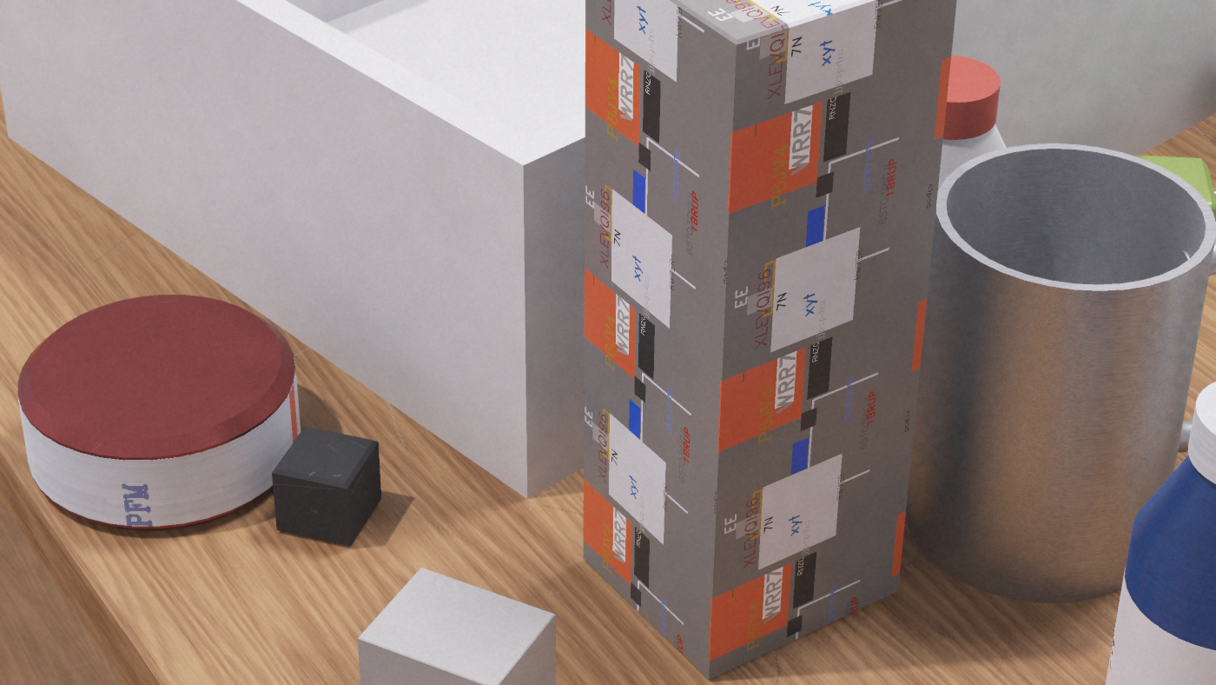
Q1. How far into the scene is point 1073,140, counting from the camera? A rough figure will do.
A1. 35 inches

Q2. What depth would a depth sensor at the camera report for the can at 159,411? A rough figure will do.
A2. 29 inches

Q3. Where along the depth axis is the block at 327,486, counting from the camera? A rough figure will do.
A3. 29 inches

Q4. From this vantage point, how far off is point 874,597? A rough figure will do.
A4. 28 inches

